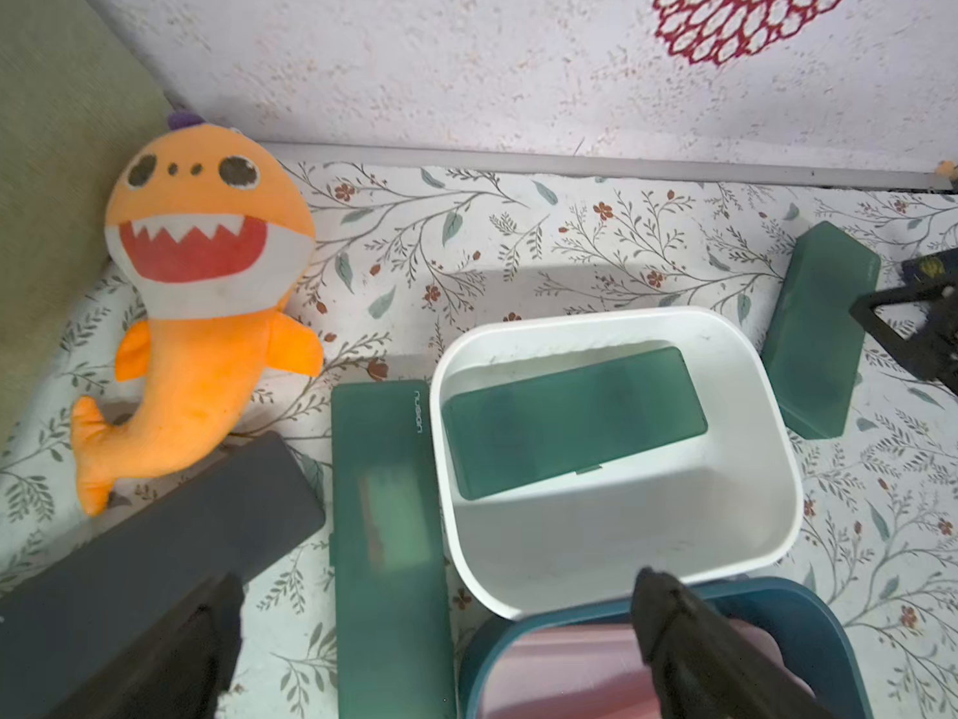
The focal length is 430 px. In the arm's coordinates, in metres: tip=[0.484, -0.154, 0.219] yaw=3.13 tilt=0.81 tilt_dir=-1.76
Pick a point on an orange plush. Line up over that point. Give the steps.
Orange plush: pixel (202, 291)
Where the gripper would land: (396, 540)
Error right in the picture: about -0.113 m
Error up in the picture: about 0.123 m
Picture right, in the arm's axes = (cos(yaw), sin(yaw)) = (cos(3.13), sin(3.13)) = (-1.000, 0.012)
Picture up, in the arm's axes = (-sin(yaw), cos(yaw)) = (-0.012, -1.000)
Move = error right * picture right + error up * picture up = -0.113 * (-1.000, 0.012) + 0.123 * (-0.012, -1.000) = (0.112, -0.124) m
New position = tip + move = (0.484, -0.154) + (0.112, -0.124) = (0.596, -0.278) m
Length of the move = sqrt(0.112^2 + (-0.124)^2) = 0.167 m
Lined up before moving (within 0.02 m)? 0.167 >= 0.02, so no
